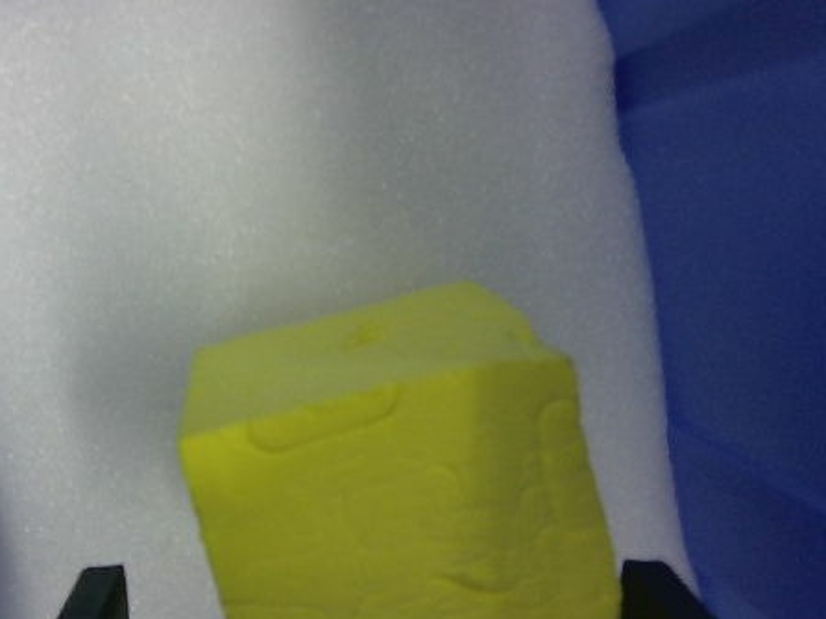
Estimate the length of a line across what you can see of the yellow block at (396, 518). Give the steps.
Real span ~ 6.0 cm
Endpoints: (210, 563), (591, 471)
Span in the image = sqrt((591 - 210)**2 + (563 - 471)**2) = 392 px
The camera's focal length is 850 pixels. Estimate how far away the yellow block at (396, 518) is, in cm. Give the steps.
Distance = focal length * real span / span in the image = 850 * 6.0 / 392 = 13.0 cm
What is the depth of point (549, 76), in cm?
18.4
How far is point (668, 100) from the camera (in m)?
0.17
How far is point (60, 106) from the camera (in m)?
0.18
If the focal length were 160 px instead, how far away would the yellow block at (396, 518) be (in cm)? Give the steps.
Distance = focal length * real span / span in the image = 160 * 6.0 / 392 = 2.4 cm
